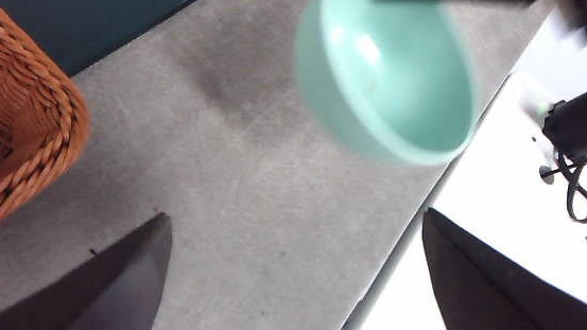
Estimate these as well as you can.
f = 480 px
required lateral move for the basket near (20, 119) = Left.
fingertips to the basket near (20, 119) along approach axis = 15cm.
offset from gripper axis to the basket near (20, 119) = 16cm left / 3cm down.
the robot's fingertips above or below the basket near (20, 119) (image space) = Below.
